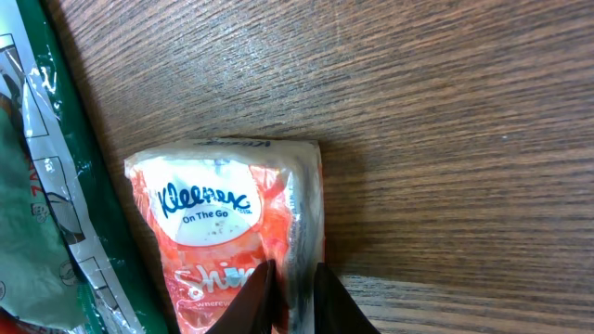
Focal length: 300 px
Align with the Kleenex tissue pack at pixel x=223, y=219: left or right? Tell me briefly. Hmm, left.
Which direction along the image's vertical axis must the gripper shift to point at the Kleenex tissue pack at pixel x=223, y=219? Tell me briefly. Up from the camera's view.
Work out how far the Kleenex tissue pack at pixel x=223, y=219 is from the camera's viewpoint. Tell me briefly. Roughly 8.4 cm.
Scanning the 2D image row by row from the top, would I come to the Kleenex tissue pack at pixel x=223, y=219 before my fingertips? Yes.
